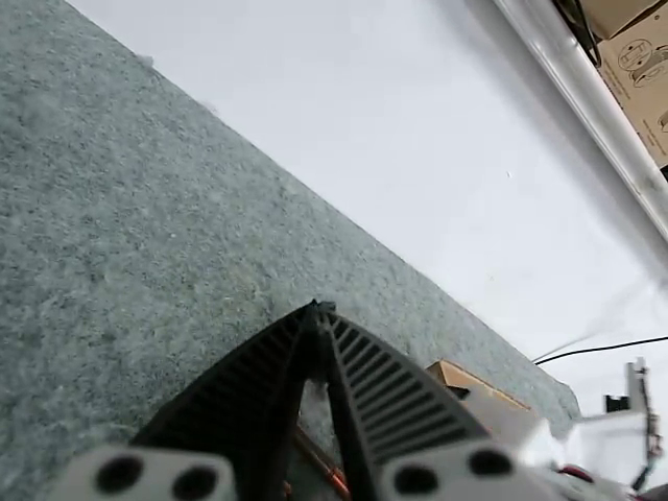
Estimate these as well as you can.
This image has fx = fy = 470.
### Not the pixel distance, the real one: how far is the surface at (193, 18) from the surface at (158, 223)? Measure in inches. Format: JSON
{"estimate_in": 7.5}

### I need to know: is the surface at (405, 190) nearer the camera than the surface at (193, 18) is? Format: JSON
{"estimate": false}

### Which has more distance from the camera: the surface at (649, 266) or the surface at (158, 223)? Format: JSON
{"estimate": "surface at (649, 266)"}

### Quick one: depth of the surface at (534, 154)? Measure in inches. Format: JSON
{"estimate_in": 18.9}

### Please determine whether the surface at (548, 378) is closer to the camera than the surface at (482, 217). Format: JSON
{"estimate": false}

